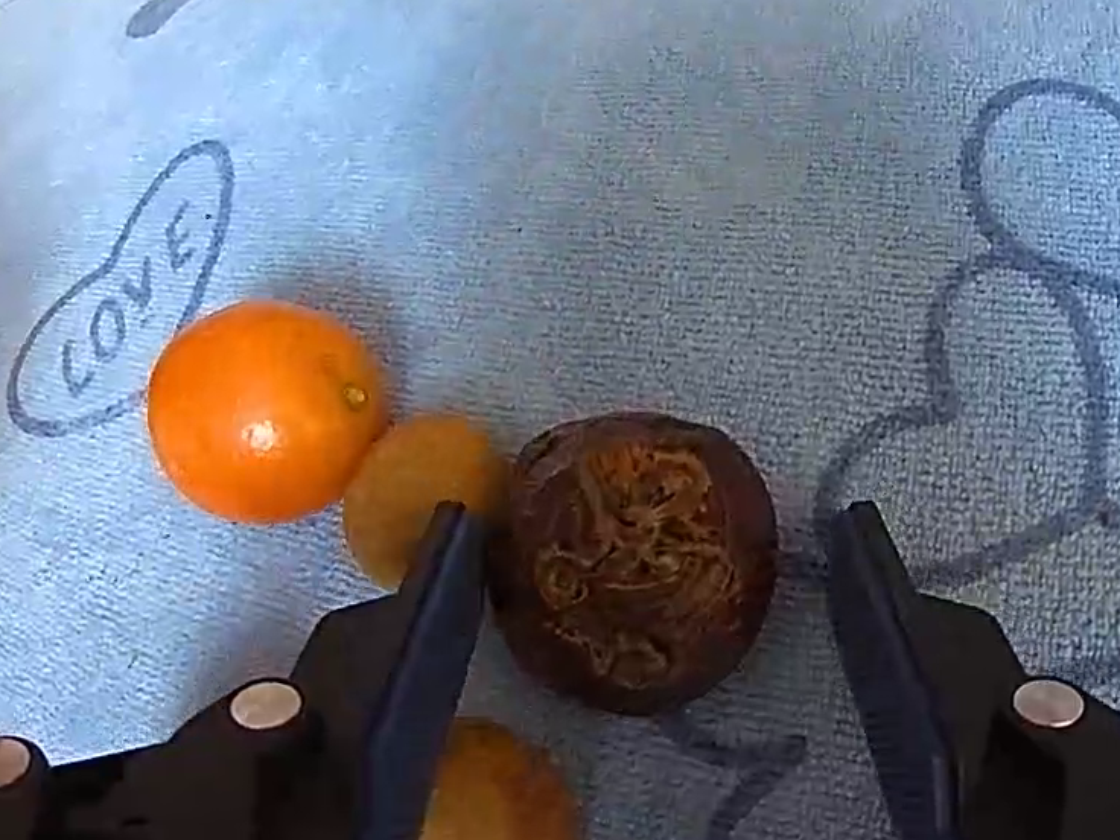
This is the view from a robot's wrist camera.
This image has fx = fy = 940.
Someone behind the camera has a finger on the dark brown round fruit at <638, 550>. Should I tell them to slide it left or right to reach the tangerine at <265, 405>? left
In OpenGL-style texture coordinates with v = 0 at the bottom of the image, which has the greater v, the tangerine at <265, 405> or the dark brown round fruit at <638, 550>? the tangerine
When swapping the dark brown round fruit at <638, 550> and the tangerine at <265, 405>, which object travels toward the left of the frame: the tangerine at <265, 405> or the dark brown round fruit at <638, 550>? the dark brown round fruit
